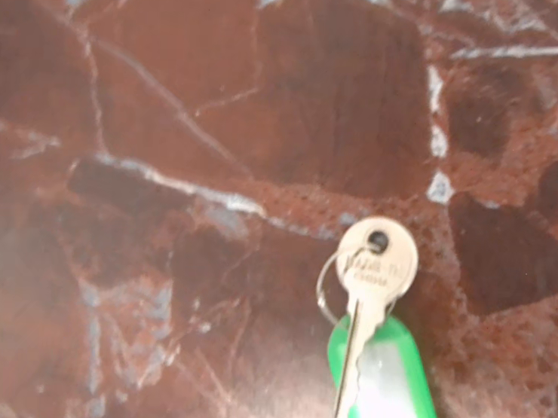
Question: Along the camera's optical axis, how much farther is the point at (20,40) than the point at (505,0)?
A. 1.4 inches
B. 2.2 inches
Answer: A. 1.4 inches

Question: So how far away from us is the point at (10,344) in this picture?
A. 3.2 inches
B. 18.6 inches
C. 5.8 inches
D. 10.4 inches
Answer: C. 5.8 inches

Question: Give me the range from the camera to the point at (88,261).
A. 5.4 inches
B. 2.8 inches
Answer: A. 5.4 inches

